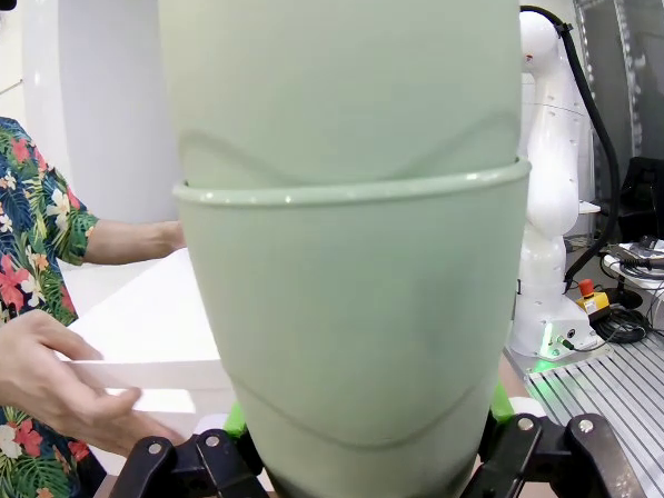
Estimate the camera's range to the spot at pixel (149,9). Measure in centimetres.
About 238.4 centimetres from the camera.
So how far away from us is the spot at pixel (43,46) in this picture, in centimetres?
It's 144.7 centimetres away.
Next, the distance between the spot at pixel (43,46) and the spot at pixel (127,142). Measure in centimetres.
My estimate is 83.0 centimetres.
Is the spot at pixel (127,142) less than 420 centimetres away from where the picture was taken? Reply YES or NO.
YES
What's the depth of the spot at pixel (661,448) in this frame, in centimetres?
The camera is 44.9 centimetres from the spot at pixel (661,448).
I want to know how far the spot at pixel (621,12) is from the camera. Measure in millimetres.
Estimated at 2389 millimetres.
